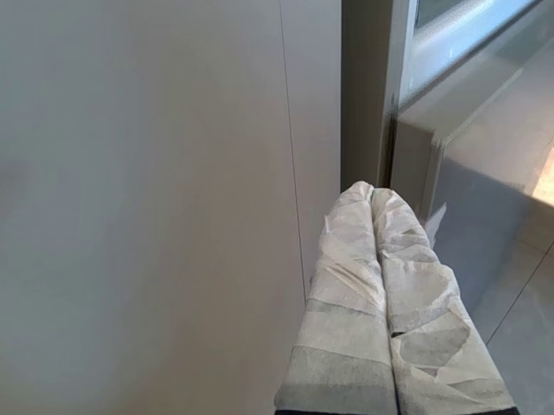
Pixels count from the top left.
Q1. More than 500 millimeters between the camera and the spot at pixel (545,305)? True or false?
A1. True.

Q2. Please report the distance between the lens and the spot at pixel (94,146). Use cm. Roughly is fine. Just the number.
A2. 23

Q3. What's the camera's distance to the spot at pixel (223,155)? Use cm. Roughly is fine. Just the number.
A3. 29

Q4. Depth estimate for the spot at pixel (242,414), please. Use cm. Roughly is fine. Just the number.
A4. 50

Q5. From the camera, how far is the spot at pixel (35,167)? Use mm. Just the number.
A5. 218

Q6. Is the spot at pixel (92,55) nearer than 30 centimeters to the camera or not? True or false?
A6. True.

